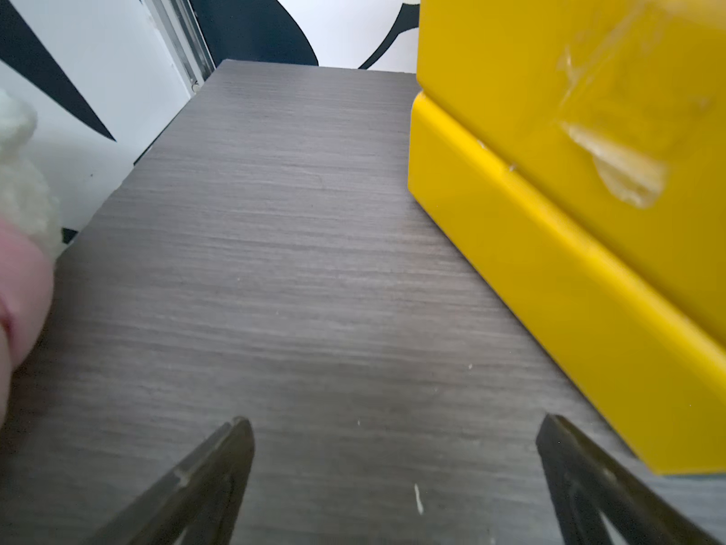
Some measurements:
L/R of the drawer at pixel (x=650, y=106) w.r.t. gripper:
right
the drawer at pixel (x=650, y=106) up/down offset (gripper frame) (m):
0.086 up
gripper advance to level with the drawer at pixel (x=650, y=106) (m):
0.035
